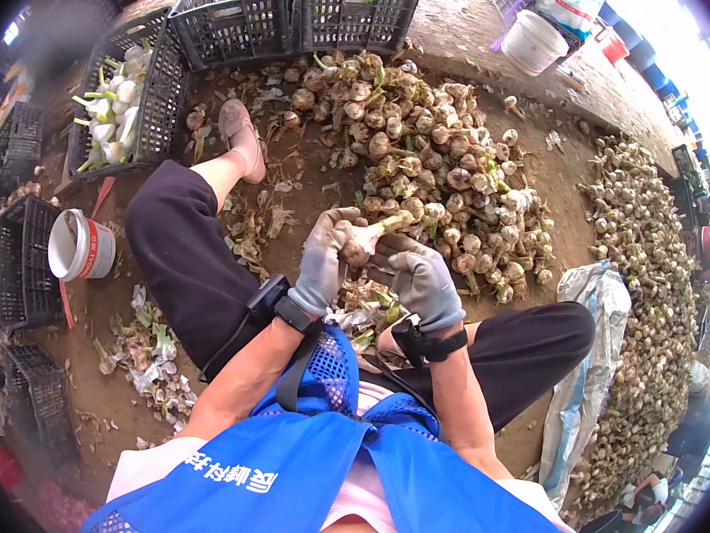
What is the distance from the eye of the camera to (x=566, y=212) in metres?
0.779

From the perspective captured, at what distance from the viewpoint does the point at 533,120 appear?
0.758m

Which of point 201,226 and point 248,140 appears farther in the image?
point 248,140

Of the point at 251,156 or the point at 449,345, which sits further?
the point at 251,156

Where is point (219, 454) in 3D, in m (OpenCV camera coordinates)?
(-0.112, 0.156, 0.168)

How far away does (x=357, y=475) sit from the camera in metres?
0.152

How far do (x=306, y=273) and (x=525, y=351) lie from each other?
0.347 metres

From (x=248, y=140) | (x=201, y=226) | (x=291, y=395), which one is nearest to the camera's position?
(x=291, y=395)

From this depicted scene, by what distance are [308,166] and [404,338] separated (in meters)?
0.507

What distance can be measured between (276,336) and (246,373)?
0.206ft

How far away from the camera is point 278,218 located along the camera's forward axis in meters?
0.665

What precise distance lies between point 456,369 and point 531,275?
23.36 inches

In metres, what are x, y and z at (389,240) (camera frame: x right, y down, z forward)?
(0.049, -0.037, 0.389)

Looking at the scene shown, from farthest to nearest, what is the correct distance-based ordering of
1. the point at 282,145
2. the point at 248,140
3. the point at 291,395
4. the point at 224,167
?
the point at 282,145, the point at 248,140, the point at 224,167, the point at 291,395

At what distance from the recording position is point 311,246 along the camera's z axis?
33.5 cm

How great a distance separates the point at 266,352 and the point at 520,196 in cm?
68.4

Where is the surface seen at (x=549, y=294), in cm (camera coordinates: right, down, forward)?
(63.5, 9.5, 73.1)

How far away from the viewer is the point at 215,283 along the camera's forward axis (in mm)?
315

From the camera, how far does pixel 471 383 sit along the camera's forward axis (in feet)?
1.036

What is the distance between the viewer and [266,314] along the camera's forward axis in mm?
357

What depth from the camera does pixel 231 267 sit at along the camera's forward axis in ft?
1.166

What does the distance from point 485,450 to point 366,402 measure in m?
0.169
